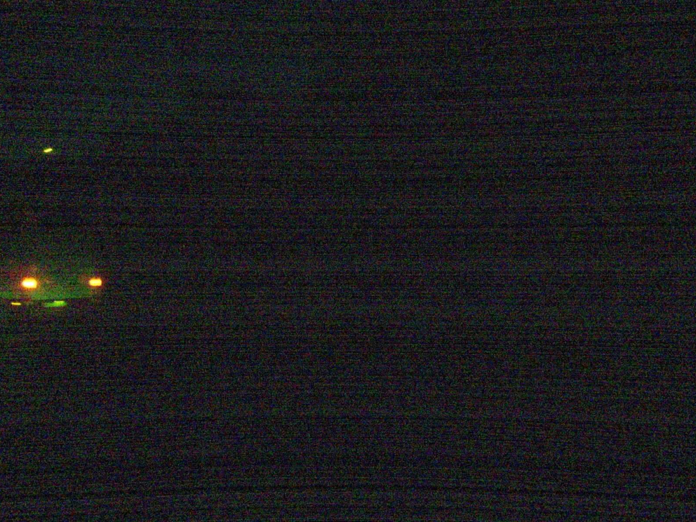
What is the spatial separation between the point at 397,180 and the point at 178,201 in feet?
47.6

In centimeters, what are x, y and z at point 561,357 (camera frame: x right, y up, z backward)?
(394, -171, -795)

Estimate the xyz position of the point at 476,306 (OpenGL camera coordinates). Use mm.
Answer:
(3586, -1225, -11962)

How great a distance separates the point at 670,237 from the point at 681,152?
2951 millimetres

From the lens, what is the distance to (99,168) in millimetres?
45745

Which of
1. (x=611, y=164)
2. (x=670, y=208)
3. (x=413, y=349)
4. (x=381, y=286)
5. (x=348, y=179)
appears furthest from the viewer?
(x=348, y=179)

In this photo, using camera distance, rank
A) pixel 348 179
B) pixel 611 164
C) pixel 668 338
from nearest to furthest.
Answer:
pixel 668 338
pixel 611 164
pixel 348 179

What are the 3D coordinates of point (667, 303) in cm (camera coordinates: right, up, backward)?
(916, -117, -1243)

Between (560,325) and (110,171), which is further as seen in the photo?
(110,171)

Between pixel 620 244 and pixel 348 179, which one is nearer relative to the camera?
pixel 620 244

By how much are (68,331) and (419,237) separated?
1326 cm

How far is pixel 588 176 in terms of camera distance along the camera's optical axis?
14196 millimetres

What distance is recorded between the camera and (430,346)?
909cm

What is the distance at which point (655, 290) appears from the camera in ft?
42.0

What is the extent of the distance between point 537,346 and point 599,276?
6186 millimetres

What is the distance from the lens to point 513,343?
371 inches

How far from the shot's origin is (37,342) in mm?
9360

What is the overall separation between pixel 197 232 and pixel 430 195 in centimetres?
1358

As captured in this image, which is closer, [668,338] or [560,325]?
[668,338]

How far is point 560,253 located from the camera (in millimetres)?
14986

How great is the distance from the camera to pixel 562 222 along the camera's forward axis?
45.6 feet

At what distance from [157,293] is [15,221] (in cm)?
2382

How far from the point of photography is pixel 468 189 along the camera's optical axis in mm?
17556
